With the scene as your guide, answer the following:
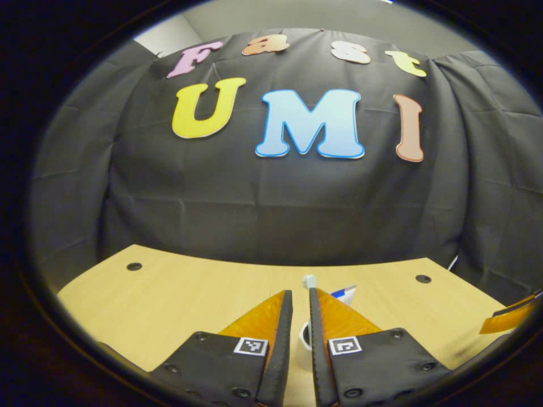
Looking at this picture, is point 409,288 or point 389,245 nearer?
point 409,288

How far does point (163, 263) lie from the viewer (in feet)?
1.669

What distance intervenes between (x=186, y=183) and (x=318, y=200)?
0.530 metres

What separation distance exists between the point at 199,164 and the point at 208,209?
20.8cm

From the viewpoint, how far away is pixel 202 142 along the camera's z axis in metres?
0.686

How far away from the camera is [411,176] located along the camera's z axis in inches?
22.81

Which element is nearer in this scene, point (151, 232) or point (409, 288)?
point (409, 288)

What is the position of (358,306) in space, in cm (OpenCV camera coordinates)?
(19.6, 28.2, 32.8)

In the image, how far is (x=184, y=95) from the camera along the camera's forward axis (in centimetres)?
70.2

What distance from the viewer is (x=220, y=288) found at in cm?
41.8

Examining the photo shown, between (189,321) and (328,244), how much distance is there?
0.550 meters

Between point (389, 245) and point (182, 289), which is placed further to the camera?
point (389, 245)

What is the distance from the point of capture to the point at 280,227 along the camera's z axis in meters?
0.655

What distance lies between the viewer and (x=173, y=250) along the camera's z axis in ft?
2.277

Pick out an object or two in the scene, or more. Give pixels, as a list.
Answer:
- cup (303, 339)
- toothpaste (345, 294)

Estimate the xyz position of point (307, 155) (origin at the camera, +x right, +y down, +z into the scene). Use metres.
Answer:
(0.132, -0.207, 0.645)

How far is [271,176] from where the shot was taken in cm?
65.7

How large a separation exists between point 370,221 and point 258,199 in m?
0.440
